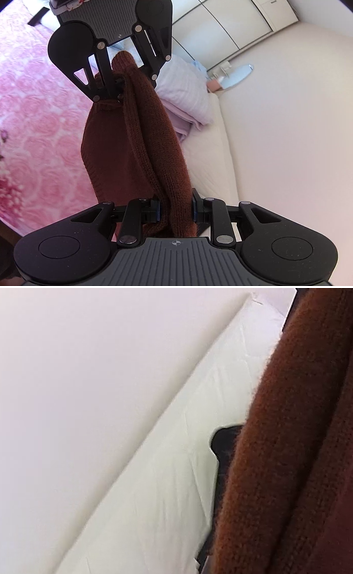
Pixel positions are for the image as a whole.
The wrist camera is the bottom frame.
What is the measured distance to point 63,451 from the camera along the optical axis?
3.236 ft

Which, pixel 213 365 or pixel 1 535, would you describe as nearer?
pixel 213 365

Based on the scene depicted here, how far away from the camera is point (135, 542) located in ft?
2.907

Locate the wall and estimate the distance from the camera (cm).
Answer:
(25,330), 85.9 cm

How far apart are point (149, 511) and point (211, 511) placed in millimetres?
145

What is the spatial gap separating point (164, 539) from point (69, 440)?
360 mm

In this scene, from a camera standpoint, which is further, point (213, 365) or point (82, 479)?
point (82, 479)

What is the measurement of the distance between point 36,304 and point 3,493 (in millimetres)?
523

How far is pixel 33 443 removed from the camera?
38.01 inches

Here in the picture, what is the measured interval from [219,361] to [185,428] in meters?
0.159

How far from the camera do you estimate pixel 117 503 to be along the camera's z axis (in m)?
0.876

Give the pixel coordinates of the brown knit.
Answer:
[335,467]

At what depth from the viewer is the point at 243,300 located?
882mm

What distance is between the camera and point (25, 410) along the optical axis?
931 mm

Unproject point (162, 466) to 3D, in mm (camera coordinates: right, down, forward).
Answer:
(-31, 77, 830)

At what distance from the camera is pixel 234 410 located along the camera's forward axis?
78.1 cm

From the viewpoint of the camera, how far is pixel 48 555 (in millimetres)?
1107

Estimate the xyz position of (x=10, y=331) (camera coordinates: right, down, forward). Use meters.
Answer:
(-0.416, -0.252, 0.855)
